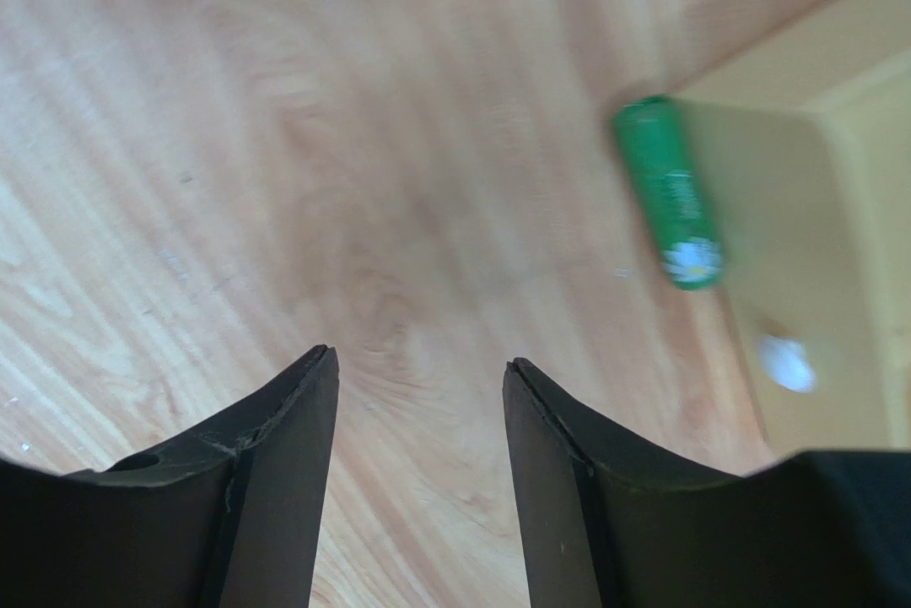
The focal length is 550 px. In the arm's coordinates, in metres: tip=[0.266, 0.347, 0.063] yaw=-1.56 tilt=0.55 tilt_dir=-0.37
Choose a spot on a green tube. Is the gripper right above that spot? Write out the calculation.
Green tube: at (649, 133)
Spot straight below the gripper: (394, 307)
Error right in the image ~ 0.079 m
Error up in the image ~ 0.056 m
Image right, in the arm's axes = (cos(yaw), sin(yaw)) = (cos(-1.56), sin(-1.56)) = (0.011, -1.000)
Image up, in the arm's axes = (-sin(yaw), cos(yaw)) = (1.000, 0.011)
Move = error right * image right + error up * image up = 0.079 * (0.011, -1.000) + 0.056 * (1.000, 0.011) = (0.057, -0.078) m
Target = tip + move = (0.266, 0.347) + (0.057, -0.078) = (0.323, 0.269) m
Length of the move = sqrt(0.057**2 + (-0.078)**2) = 0.097 m
Lined up (within 0.02 m)? 0.097 >= 0.02, so no
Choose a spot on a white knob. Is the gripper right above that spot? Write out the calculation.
White knob: at (784, 361)
Spot straight below the gripper: (394, 307)
Error right in the image ~ 0.124 m
Error up in the image ~ -0.015 m
Image right, in the arm's axes = (cos(yaw), sin(yaw)) = (cos(-1.56), sin(-1.56)) = (0.011, -1.000)
Image up, in the arm's axes = (-sin(yaw), cos(yaw)) = (1.000, 0.011)
Move = error right * image right + error up * image up = 0.124 * (0.011, -1.000) + (-0.015) * (1.000, 0.011) = (-0.014, -0.124) m
Target = tip + move = (0.266, 0.347) + (-0.014, -0.124) = (0.252, 0.223) m
Length of the move = sqrt((-0.014)**2 + (-0.124)**2) = 0.125 m
Lined up (within 0.02 m)? 0.125 >= 0.02, so no
